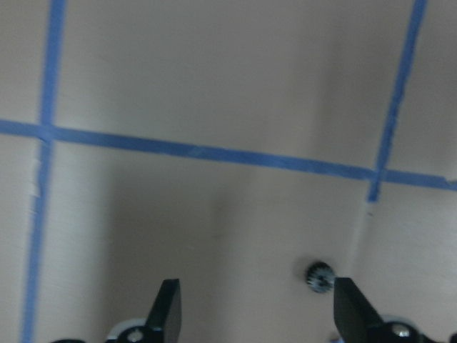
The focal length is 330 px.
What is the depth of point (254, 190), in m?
0.25
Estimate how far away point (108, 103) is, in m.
0.23
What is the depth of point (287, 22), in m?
0.23
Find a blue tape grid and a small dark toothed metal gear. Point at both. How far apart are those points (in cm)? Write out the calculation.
Blue tape grid: at (46, 131), depth ≈ 23.0 cm
Small dark toothed metal gear: at (319, 275), depth ≈ 26.0 cm
Difference in the image plane ≈ 22.6 cm
Depth difference = 26.0 - 23.0 = 3.0 cm
Straight-line distance = sqrt(difference in the image plane^2 + depth difference^2) = sqrt(22.6^2 + 3.0^2) = 22.8 cm
